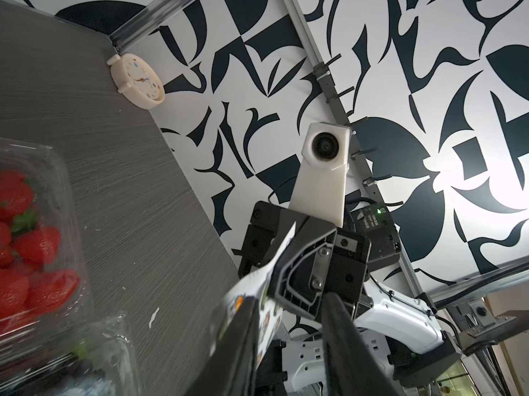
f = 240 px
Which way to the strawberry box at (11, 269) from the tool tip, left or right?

left

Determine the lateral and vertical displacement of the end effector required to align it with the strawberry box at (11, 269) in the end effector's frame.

left: 27.7 centimeters; down: 10.2 centimeters

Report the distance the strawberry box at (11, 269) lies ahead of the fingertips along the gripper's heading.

~11.2 centimeters

